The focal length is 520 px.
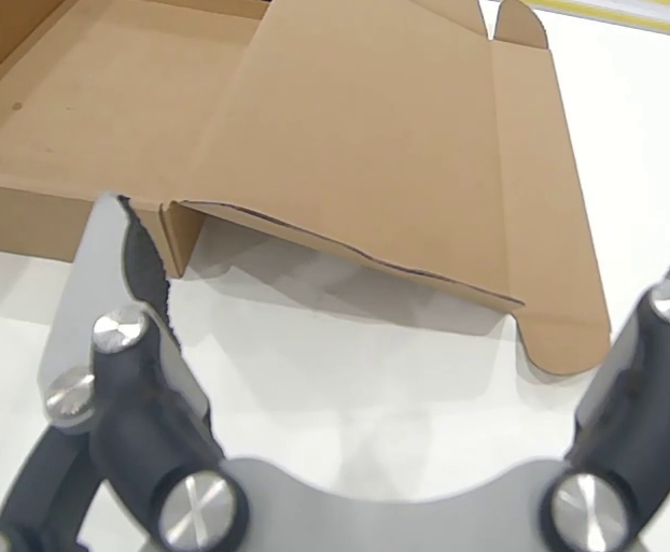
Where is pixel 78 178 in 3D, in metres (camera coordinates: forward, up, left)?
(0.357, 0.065, 0.170)

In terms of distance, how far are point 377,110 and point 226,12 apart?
0.23 m

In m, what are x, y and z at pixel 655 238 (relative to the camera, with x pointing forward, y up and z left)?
(0.355, 0.024, -0.236)

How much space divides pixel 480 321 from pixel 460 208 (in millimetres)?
71

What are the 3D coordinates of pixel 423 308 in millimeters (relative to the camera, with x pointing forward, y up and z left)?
(320, -20, -55)

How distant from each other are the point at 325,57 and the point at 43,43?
0.25m

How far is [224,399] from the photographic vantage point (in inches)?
11.40

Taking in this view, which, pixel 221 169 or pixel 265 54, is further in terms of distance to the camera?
pixel 265 54

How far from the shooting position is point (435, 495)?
26.8 centimetres

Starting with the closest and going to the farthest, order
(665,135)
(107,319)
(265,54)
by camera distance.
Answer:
(107,319) < (265,54) < (665,135)

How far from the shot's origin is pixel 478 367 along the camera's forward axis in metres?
0.30

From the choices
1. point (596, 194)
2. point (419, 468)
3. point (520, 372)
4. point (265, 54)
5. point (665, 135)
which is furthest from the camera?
point (665, 135)

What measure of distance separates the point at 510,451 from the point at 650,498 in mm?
230

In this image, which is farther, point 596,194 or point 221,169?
point 596,194

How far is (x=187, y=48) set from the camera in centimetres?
43.4

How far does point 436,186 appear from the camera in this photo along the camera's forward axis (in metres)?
0.33

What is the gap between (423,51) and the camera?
0.41 metres

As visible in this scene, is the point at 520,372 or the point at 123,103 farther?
the point at 123,103

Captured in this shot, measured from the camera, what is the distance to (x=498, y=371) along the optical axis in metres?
0.30

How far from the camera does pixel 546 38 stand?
0.47m

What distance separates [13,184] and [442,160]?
0.25 meters

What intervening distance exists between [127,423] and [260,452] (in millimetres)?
209

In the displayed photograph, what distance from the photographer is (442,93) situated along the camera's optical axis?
0.39 meters
